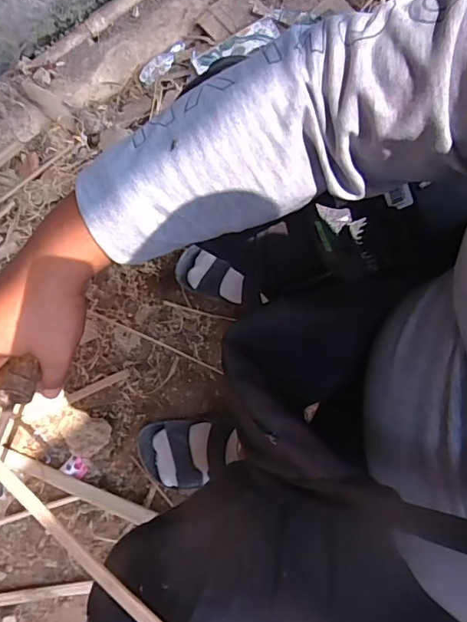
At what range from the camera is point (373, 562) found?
15.56 inches

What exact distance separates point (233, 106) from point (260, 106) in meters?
0.017

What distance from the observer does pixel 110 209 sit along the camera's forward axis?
1.055ft

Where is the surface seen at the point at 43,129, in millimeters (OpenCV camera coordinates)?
(-332, -318, 795)

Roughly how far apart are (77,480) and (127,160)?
576 mm

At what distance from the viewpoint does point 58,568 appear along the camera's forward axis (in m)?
0.727

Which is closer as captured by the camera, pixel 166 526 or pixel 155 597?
pixel 155 597

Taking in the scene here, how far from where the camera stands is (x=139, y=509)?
0.727m

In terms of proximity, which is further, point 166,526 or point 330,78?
point 166,526

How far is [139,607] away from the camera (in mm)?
352

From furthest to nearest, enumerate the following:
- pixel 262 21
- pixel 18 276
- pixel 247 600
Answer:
pixel 262 21 > pixel 247 600 > pixel 18 276

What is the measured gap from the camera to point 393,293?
38.0 centimetres

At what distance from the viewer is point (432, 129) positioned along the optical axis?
0.885 feet

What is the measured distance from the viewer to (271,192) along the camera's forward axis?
33.3 cm

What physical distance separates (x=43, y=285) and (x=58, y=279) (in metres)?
0.012

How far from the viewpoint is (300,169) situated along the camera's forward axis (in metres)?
0.328

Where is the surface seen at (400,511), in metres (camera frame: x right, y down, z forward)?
(0.092, 0.111, 0.281)

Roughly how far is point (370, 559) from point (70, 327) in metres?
0.297

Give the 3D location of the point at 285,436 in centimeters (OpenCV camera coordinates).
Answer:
(3.6, 8.7, 34.6)

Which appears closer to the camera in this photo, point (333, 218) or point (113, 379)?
point (333, 218)

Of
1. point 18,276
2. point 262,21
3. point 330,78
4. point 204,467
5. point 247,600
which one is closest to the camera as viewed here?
point 330,78

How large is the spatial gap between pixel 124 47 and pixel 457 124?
28.46 inches

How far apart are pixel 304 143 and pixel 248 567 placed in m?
0.324
